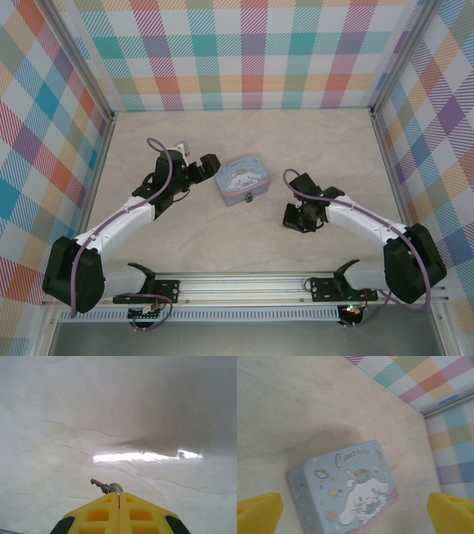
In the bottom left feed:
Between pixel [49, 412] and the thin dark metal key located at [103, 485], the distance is 8.8 centimeters.
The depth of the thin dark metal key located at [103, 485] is 14.7 centimeters.
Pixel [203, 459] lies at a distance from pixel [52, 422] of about 13.5 centimeters.
